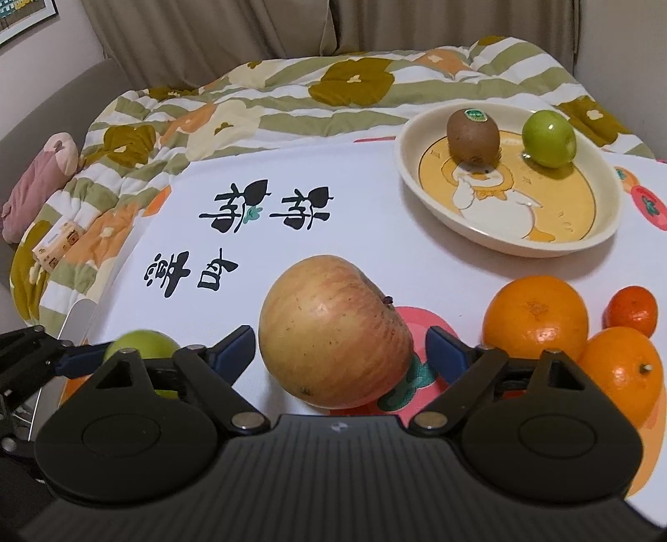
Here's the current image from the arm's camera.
Between the spot at pixel (409,396) and the spot at pixel (519,277), how much farther out is the latter?
[a] 6 centimetres
[b] 3 centimetres
[c] 28 centimetres
[d] 13 centimetres
Answer:
[b] 3 centimetres
Judging by depth only, is the spot at pixel (154,286) nearer to the viewer than the spot at pixel (284,53)?
[a] Yes
[b] No
Answer:
[a] Yes
What distance separates the spot at pixel (209,120) from the camera?
[a] 84 centimetres
[b] 151 centimetres
Answer:
[a] 84 centimetres
In this picture, how far from the camera is the spot at pixel (260,14)?
[a] 180 centimetres
[b] 91 centimetres
[c] 358 centimetres
Answer:
[b] 91 centimetres
How far is the spot at pixel (339,191) from where the picture was taken?
[a] 55 centimetres
[b] 26 centimetres
Answer:
[b] 26 centimetres
Please compute the straight-line distance between the spot at pixel (260,14) and the spot at pixel (519,277).
[a] 241 centimetres
[b] 67 centimetres
[c] 459 centimetres
[d] 127 centimetres
Answer:
[d] 127 centimetres
